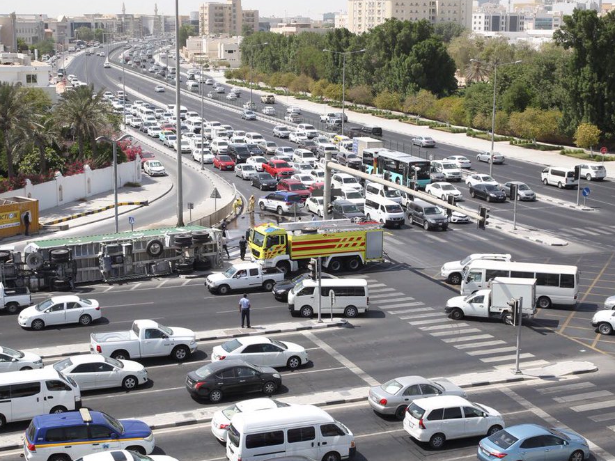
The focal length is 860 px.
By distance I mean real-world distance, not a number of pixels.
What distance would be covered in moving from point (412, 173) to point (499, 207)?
23.1 ft

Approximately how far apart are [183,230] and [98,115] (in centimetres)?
2774

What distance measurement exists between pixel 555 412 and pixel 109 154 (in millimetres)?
49407

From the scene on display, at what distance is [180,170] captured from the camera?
4807 centimetres

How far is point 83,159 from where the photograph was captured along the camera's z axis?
67832 millimetres

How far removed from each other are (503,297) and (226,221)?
24362mm

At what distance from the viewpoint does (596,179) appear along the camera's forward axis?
72.8m

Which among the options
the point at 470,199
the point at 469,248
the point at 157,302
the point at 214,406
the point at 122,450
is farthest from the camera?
the point at 470,199

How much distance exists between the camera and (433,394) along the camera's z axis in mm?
26216

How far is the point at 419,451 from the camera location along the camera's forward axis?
24175 mm

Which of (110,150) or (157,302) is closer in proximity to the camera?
(157,302)

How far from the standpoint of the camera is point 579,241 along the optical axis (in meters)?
51.1

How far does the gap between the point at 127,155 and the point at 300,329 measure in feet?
134

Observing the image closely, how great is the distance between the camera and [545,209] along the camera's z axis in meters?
61.1

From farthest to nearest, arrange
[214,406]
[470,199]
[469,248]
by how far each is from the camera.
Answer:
[470,199] > [469,248] > [214,406]

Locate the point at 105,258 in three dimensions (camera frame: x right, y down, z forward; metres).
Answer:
(-9.72, 1.32, 41.38)

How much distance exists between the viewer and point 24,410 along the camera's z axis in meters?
24.7

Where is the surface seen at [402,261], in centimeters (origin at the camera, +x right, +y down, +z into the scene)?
(514, 167, 4656)

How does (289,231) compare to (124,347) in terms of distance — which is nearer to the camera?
(124,347)

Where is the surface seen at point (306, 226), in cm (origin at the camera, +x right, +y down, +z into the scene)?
(-7, -19, 4329)

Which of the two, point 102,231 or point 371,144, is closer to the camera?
point 102,231

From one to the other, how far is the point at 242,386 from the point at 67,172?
138ft

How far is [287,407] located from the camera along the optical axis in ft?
76.8
